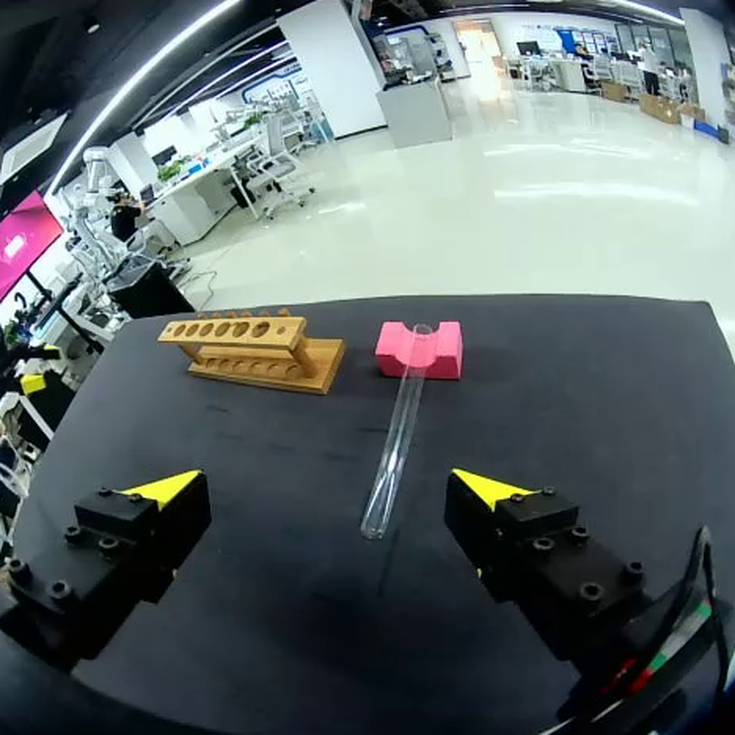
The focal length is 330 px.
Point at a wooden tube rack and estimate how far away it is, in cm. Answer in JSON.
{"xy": [285, 366], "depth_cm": 39.1}
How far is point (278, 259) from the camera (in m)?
2.391
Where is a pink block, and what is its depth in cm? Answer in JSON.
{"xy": [438, 355], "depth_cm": 29.0}
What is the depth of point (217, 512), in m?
0.306
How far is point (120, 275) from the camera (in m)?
2.177
